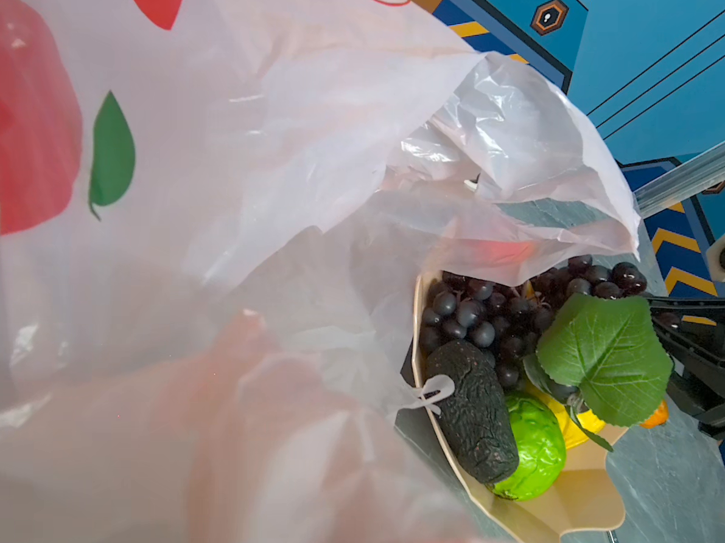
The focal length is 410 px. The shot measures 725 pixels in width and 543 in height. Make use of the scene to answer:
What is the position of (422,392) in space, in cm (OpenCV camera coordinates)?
(4.2, 8.0, 28.6)

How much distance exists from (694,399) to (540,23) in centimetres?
48.5

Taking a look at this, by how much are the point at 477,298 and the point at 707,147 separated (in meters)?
0.72

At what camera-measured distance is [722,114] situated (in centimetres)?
67.3

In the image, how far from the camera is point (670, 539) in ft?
1.48

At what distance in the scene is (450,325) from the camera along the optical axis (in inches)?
12.00

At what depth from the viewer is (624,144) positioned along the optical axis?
2.399 ft

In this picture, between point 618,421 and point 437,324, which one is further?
point 437,324

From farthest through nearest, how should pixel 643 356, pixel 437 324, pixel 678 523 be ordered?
pixel 678 523, pixel 437 324, pixel 643 356

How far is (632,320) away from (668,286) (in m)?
0.68

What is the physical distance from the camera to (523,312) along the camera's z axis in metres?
0.31

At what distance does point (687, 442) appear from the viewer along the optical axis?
21.58 inches

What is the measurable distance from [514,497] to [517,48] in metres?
0.55

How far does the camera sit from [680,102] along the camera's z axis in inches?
25.74

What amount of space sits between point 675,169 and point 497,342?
731 mm

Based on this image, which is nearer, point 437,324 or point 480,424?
point 480,424

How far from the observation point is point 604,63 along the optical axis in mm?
600

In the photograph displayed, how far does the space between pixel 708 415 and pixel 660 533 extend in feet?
0.85

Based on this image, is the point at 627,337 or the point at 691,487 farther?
the point at 691,487

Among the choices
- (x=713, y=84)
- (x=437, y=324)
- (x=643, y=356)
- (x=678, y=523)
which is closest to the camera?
(x=643, y=356)

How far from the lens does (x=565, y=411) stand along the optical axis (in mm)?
302

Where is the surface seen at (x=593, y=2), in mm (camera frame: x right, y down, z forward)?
(304, -331, 531)

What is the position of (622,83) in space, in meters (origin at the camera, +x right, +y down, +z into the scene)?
(0.405, -0.275, 0.628)
